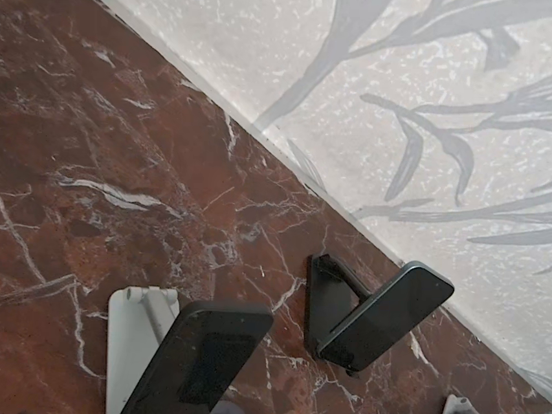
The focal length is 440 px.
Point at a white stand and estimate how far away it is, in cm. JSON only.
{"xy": [143, 309], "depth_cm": 37.7}
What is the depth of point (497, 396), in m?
0.698
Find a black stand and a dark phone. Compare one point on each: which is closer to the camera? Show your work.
Black stand: at (338, 290), depth ≈ 55.2 cm
Dark phone: at (415, 293), depth ≈ 43.6 cm
Compare the depths: 43.6 < 55.2
Answer: dark phone
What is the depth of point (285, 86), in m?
0.562
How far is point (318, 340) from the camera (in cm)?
48.8
